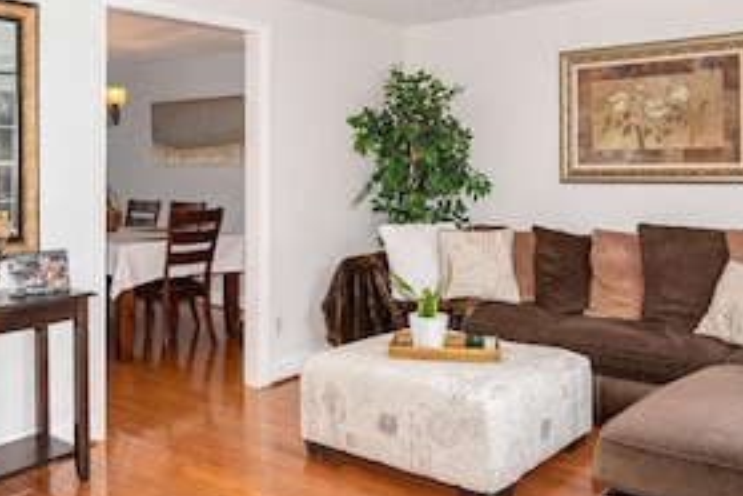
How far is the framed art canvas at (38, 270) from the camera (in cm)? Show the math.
Edges: (7, 273), (70, 273)
Actual span ≈ 25.8 cm
Span in the image = 70 − 7 = 63 px
Focal length ≈ 770 px
Depth = focal length × actual span / span in the image = 770 × 25.8 / 63 = 315.3 cm
